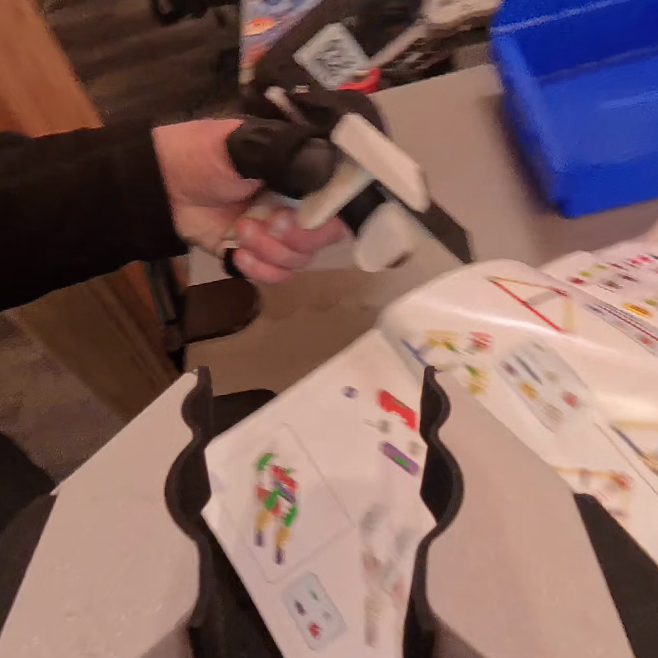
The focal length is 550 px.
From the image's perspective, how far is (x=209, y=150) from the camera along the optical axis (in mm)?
354

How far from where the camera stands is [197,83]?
2.73 meters

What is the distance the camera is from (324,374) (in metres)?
0.36

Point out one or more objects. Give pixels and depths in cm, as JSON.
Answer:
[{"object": "sheet", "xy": [654, 408], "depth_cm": 28.3}]

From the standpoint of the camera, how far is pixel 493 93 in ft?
1.93

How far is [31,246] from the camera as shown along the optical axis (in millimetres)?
374

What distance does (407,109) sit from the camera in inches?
23.60

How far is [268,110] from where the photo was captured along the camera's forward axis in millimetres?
367

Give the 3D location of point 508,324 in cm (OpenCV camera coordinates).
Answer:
(10.3, 0.1, 32.8)

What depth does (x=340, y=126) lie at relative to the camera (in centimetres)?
29.8

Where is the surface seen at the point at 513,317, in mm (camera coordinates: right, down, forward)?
(106, -3, 330)

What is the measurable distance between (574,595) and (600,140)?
1.307 feet
